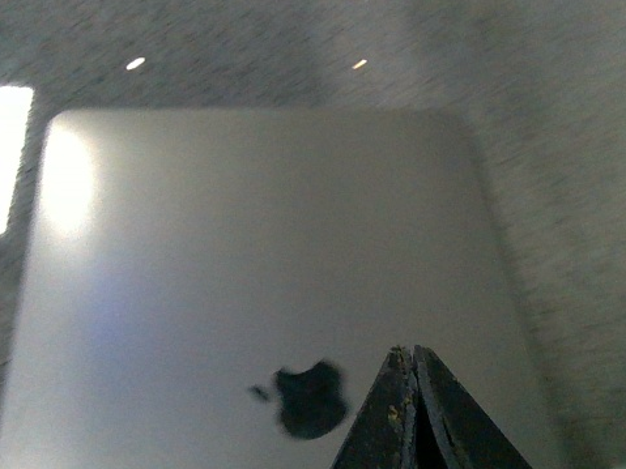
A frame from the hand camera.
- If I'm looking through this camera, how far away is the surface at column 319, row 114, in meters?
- Roughly 0.28 m from the viewpoint.
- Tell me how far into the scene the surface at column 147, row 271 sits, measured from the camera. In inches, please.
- About 9 in.
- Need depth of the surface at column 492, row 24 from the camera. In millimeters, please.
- 328 mm from the camera.
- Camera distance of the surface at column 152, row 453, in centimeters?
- 19 cm.
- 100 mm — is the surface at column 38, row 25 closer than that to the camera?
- no
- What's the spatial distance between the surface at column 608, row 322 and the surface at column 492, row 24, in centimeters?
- Best guess: 20 cm.
